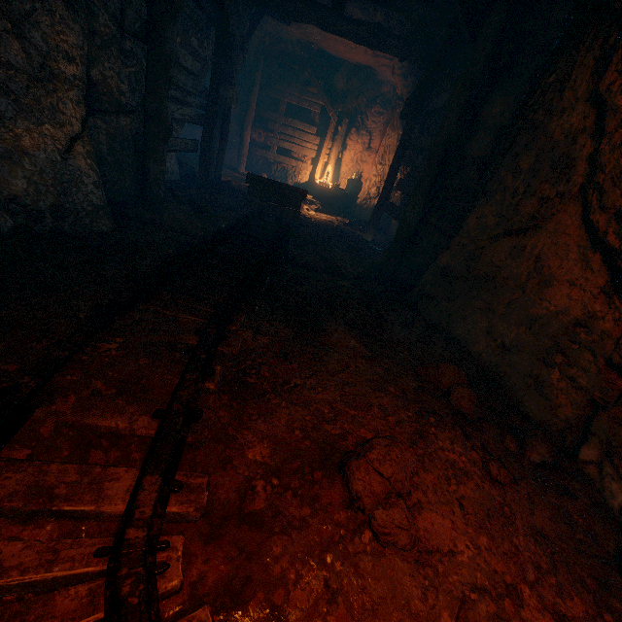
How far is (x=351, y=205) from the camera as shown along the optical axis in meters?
11.1

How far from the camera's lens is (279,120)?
38.5 ft

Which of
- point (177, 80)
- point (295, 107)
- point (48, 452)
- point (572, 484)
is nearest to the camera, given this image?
point (48, 452)

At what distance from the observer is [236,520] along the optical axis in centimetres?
142

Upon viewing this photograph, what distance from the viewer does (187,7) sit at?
4.91 metres

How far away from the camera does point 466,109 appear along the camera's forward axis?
170 inches

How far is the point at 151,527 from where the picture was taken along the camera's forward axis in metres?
1.16

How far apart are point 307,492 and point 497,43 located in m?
5.50

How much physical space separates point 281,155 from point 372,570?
1318 centimetres

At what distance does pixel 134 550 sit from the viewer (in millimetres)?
1090

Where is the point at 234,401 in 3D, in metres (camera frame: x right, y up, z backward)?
(-0.50, -0.60, -2.04)

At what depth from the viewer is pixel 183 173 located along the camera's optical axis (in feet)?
29.0

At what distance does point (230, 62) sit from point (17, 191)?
6556 millimetres

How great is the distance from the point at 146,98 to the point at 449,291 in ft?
15.6

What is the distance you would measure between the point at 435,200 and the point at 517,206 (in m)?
1.55

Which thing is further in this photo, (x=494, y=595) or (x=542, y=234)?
(x=542, y=234)

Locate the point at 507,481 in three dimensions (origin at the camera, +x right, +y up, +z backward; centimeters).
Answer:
(125, -109, -198)

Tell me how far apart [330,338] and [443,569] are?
6.41ft

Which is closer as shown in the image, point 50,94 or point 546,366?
point 546,366

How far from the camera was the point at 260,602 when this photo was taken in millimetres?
1200

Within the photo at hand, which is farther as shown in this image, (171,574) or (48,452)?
(48,452)

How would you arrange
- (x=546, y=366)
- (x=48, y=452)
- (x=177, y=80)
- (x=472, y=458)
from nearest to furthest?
1. (x=48, y=452)
2. (x=472, y=458)
3. (x=546, y=366)
4. (x=177, y=80)

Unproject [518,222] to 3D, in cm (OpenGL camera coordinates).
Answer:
(219, 94, -328)
